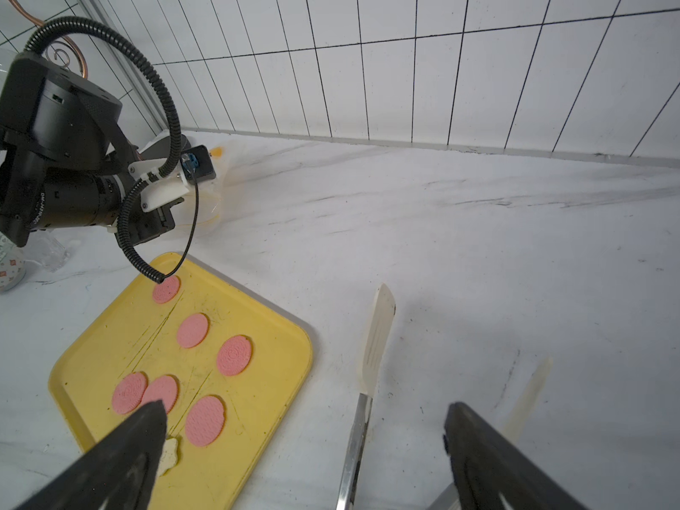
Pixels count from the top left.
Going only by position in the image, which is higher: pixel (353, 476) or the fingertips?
The fingertips
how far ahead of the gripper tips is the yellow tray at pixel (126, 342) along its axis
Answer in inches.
Approx. 8.9in
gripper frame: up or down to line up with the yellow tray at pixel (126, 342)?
Down
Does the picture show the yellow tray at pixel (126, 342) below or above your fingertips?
Above
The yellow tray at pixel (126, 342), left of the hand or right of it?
Left
